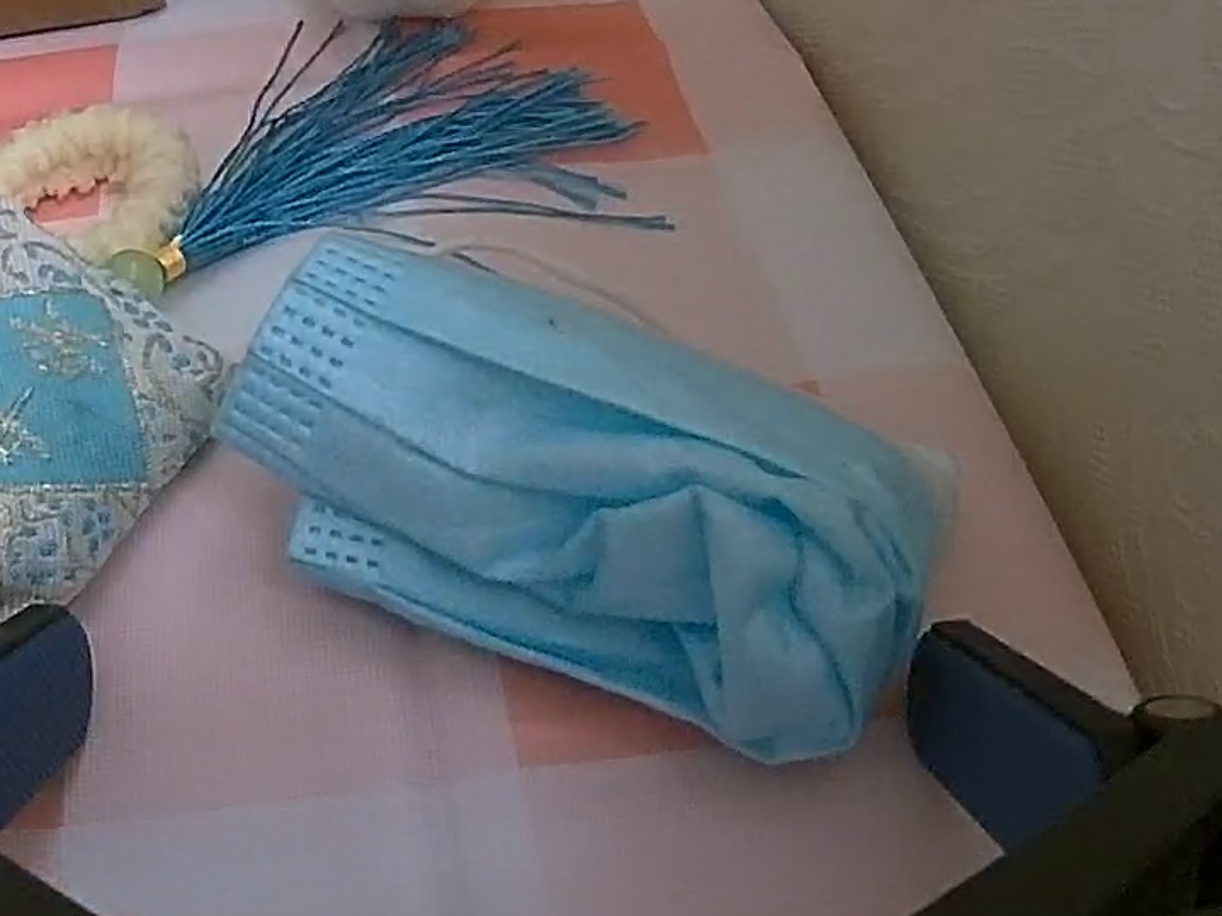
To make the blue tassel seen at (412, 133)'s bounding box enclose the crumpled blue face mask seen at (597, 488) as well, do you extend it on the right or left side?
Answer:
right
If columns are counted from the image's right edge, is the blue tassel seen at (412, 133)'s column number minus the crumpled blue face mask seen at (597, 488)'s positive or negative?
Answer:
positive
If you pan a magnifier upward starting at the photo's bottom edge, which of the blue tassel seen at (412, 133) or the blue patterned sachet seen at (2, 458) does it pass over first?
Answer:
the blue patterned sachet
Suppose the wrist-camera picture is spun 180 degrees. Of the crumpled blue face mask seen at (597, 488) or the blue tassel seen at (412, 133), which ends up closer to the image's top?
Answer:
the crumpled blue face mask
